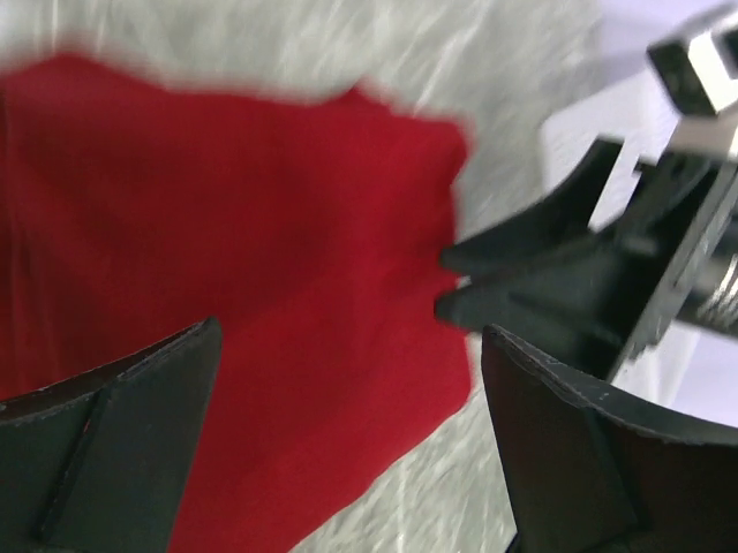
From where the picture was taken, the spot at column 401, row 230 is about 27.3 centimetres away.
Out of the spot at column 542, row 43 and the spot at column 126, row 38, the one further from the camera is the spot at column 542, row 43.
From the lens, the spot at column 631, row 483 is about 6.3 centimetres away.
The 3D distance between the spot at column 462, row 295 and the spot at column 542, row 43 comes to 34.3 centimetres.
The camera sees the spot at column 364, row 62 at a depth of 26.7 centimetres.
